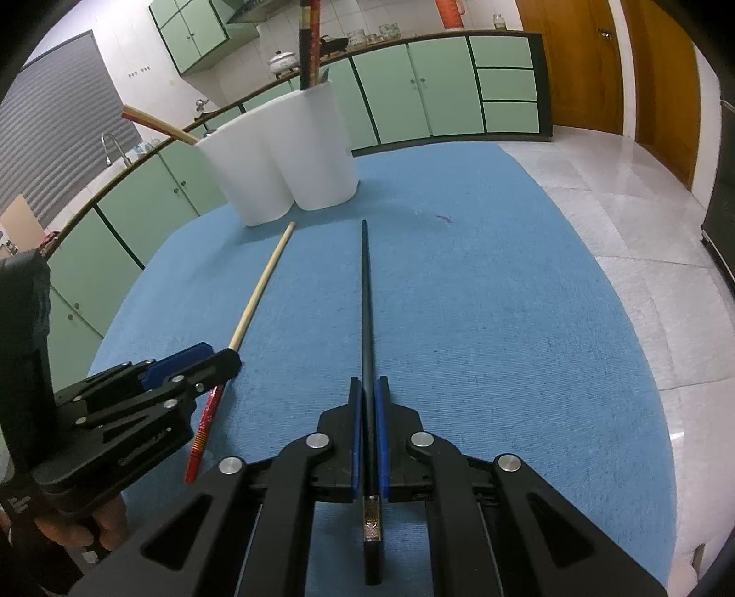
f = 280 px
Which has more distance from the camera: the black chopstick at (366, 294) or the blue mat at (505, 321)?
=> the black chopstick
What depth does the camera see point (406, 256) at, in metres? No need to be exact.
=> 0.19m
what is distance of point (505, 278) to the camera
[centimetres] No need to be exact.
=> 15cm
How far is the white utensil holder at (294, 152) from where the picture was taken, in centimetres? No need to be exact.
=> 22cm
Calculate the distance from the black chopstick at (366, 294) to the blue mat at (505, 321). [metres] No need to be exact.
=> 0.08m
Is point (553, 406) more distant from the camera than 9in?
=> no
